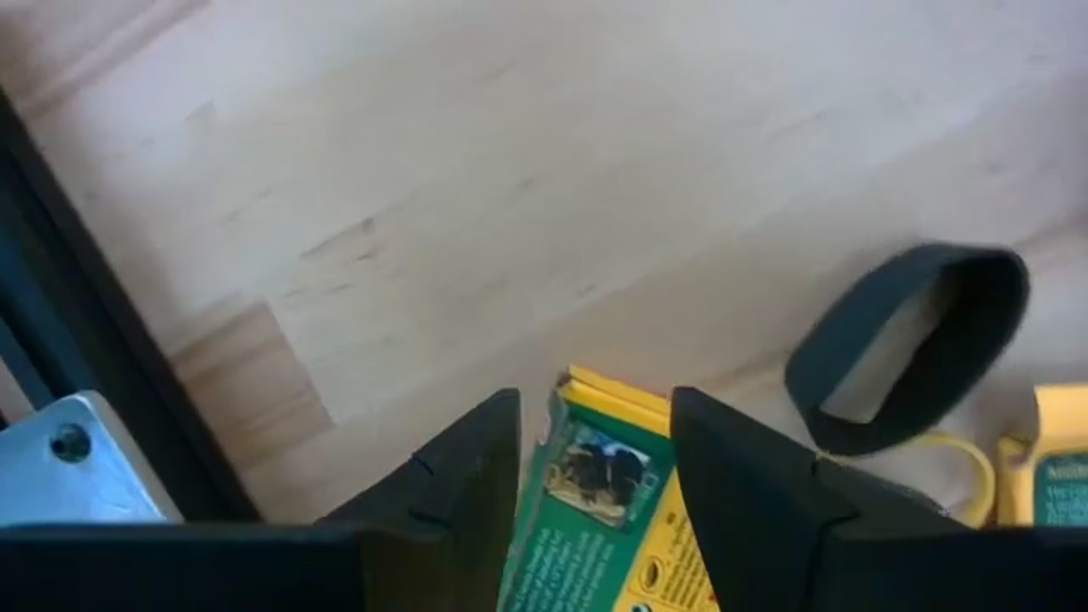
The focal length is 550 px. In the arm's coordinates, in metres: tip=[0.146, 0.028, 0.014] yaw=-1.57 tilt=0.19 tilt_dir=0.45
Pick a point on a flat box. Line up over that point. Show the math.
Flat box: pixel (599, 509)
Where the gripper would land: (599, 373)
Error right in the image ≈ 0.000 m
Error up in the image ≈ -0.033 m
Image right, in the arm's axes = (cos(yaw), sin(yaw)) = (cos(-1.57), sin(-1.57)) = (0.001, -1.000)
Image up, in the arm's axes = (-sin(yaw), cos(yaw)) = (1.000, 0.001)
Move = error right * image right + error up * image up = 0.000 * (0.001, -1.000) + (-0.033) * (1.000, 0.001) = (-0.033, 0.000) m
Goal = tip + move = (0.146, 0.028) + (-0.033, 0.000) = (0.113, 0.028) m
Distance to move = sqrt((-0.033)^2 + 0.000^2) = 0.033 m
Lined up already (within 0.02 m)? 0.033 >= 0.02, so no
